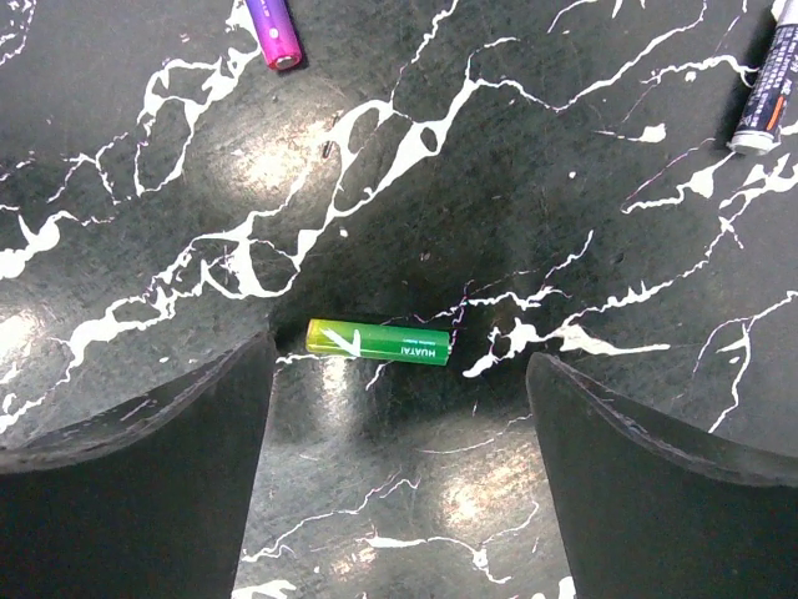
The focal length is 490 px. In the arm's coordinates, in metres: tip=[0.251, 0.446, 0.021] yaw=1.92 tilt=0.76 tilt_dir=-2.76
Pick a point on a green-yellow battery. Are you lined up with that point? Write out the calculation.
Green-yellow battery: at (378, 342)
Where the gripper would land if lowered vertically: (399, 363)
Offset right in the image ~ -0.005 m
Offset up in the image ~ 0.008 m
Image right, in the arm's axes = (cos(yaw), sin(yaw)) = (cos(1.92), sin(1.92)) = (-0.342, 0.940)
Image up, in the arm's axes = (-sin(yaw), cos(yaw)) = (-0.940, -0.342)
Move = offset right * image right + offset up * image up = -0.005 * (-0.342, 0.940) + 0.008 * (-0.940, -0.342) = (-0.006, -0.007) m
Goal = tip + move = (0.251, 0.446) + (-0.006, -0.007) = (0.245, 0.439) m
Distance to move = sqrt((-0.006)**2 + (-0.007)**2) = 0.009 m
Lined up (within 0.02 m)? 0.009 < 0.02, so yes
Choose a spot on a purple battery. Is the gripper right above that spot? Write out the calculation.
Purple battery: at (274, 28)
Where the gripper would land if lowered vertically: (399, 363)
Offset right in the image ~ -0.032 m
Offset up in the image ~ 0.096 m
Image right, in the arm's axes = (cos(yaw), sin(yaw)) = (cos(1.92), sin(1.92)) = (-0.342, 0.940)
Image up, in the arm's axes = (-sin(yaw), cos(yaw)) = (-0.940, -0.342)
Move = offset right * image right + offset up * image up = -0.032 * (-0.342, 0.940) + 0.096 * (-0.940, -0.342) = (-0.079, -0.063) m
Goal = tip + move = (0.251, 0.446) + (-0.079, -0.063) = (0.172, 0.383) m
Distance to move = sqrt((-0.079)**2 + (-0.063)**2) = 0.101 m
Lined up (within 0.02 m)? 0.101 >= 0.02, so no
